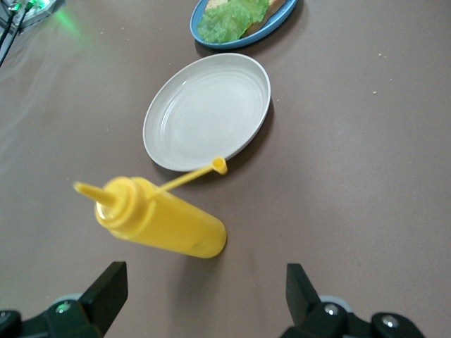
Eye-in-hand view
- At what distance from the camera does the bottle at (162, 220) appear? (Unit: millimetres) Leave out the unit.
= 208
- How far must I translate sideways so my jaws align with the bottle at (162, 220)? (Unit: millimetres) Leave out the unit. Use signs: + is right.
= -38
- How far in the gripper's pointing direction does the cream plate at (209, 111) lie beyond the fingertips? (Unit: millimetres) Leave out the unit.
= 253
